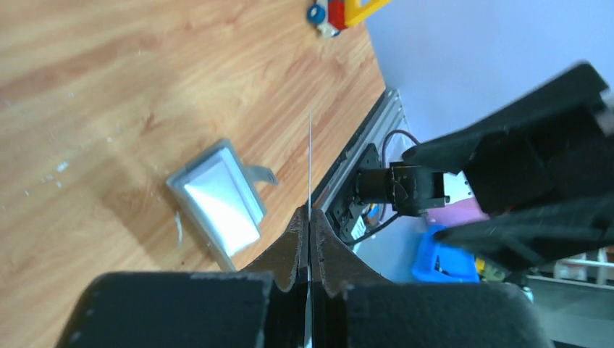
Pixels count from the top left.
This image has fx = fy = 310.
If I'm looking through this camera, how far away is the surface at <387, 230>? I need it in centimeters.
67.9 centimeters
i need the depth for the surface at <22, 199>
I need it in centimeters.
20.8 centimeters
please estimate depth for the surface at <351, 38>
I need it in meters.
0.585 meters
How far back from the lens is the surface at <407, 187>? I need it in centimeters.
47.7 centimeters
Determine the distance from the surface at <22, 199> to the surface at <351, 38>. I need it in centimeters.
53.8 centimeters
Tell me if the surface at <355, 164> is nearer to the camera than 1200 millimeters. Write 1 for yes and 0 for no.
1
